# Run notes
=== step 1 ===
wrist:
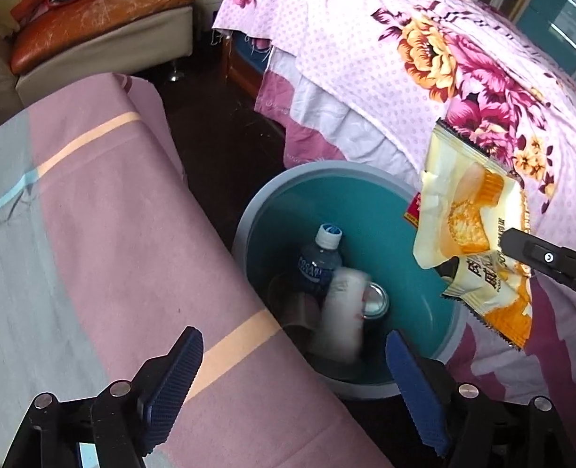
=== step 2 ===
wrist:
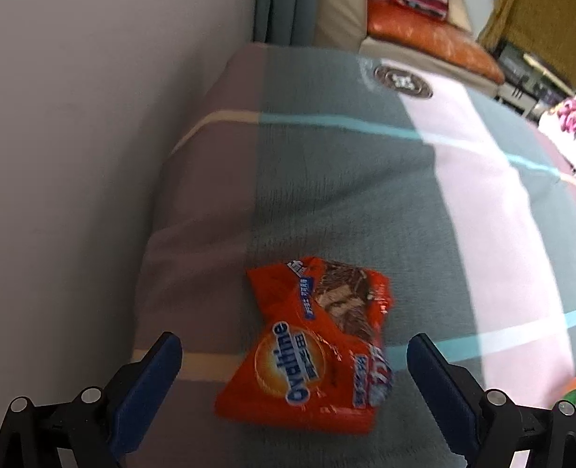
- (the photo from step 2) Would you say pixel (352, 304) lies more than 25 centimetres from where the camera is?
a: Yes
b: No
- b
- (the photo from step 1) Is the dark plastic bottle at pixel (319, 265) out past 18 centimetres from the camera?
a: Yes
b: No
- a
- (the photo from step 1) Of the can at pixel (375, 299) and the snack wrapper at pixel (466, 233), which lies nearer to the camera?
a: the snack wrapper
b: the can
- a
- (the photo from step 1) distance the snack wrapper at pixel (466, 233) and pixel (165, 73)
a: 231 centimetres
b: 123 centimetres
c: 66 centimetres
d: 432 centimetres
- b
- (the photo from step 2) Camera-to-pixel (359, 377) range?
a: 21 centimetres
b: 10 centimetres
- b
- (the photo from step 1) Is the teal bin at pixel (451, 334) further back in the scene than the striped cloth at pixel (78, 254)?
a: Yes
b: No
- a
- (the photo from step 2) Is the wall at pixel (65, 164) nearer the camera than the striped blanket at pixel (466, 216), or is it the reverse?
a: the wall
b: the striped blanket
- a
